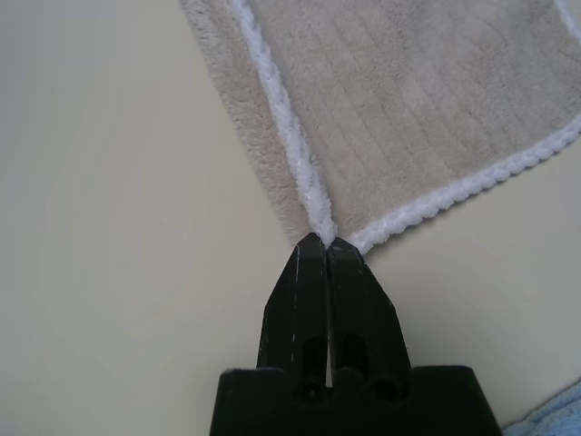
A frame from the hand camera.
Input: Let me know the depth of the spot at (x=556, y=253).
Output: That's 18.2 centimeters.
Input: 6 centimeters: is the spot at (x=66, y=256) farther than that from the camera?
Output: yes
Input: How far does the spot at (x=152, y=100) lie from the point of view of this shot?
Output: Roughly 17.6 centimeters.
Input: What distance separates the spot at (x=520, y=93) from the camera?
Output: Close to 18.0 centimeters.
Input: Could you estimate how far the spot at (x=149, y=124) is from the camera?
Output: About 17.3 centimeters.
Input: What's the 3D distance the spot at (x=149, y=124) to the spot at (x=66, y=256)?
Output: Just about 7.1 centimeters.
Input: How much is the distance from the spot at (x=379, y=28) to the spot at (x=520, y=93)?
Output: It comes to 8.0 centimeters.
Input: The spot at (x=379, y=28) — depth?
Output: It's about 17.3 centimeters away.
